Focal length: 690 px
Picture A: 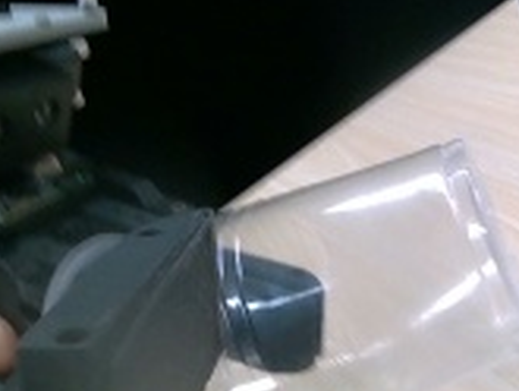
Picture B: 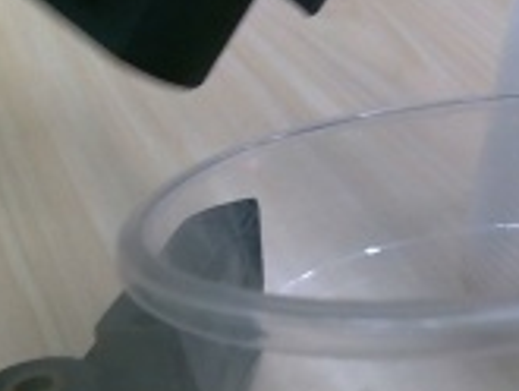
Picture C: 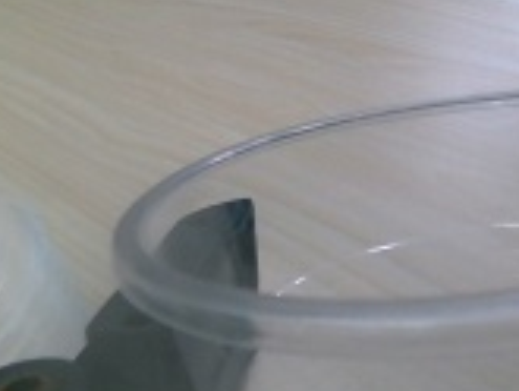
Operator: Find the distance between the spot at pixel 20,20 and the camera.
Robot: Roughly 19.8 inches.
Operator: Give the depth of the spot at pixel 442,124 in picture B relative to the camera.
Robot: 6.3 inches, roughly.
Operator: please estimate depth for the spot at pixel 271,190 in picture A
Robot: Maybe 22.0 inches.
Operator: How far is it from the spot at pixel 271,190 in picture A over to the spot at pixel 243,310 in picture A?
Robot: I get 14.7 inches.
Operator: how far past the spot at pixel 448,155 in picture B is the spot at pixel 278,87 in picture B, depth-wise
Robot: 5.3 inches more distance.
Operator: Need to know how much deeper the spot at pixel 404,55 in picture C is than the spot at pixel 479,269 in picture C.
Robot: My estimate is 8.7 inches.
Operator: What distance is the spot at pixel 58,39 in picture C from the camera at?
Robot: 18.5 inches or so.
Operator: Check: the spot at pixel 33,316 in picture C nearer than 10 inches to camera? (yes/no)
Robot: Yes
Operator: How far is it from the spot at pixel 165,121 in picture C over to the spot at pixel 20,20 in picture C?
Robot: Just about 7.6 inches.
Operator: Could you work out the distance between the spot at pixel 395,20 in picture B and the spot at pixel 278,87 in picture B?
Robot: Best guess: 2.9 inches.
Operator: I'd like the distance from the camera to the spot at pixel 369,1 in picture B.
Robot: I'd estimate 13.3 inches.
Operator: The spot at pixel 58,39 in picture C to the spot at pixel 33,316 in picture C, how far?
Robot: 13.6 inches
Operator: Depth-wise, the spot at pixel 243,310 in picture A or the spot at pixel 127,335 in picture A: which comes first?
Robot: The spot at pixel 127,335 in picture A is nearer the lens.
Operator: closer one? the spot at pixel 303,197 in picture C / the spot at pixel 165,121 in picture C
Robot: It looks like the spot at pixel 303,197 in picture C is nearer.
